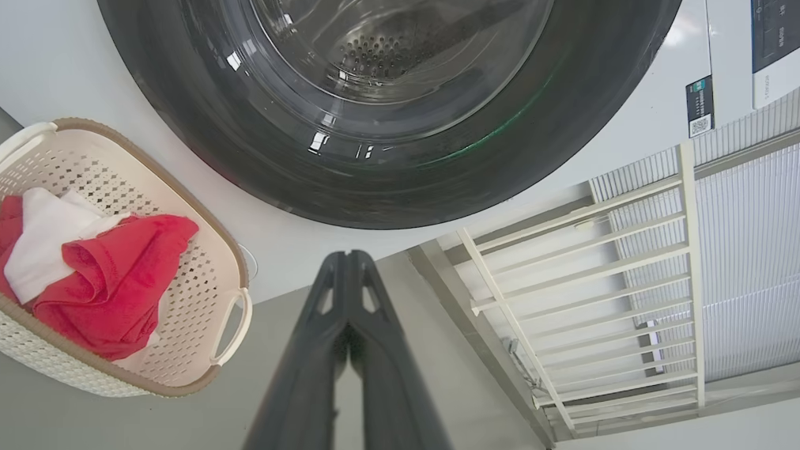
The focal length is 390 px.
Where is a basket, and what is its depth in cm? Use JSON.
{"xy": [64, 155], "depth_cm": 44.1}
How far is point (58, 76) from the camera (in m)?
0.435
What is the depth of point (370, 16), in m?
0.399
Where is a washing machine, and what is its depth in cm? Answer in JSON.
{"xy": [376, 78], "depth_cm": 43.1}
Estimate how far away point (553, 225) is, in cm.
167.8
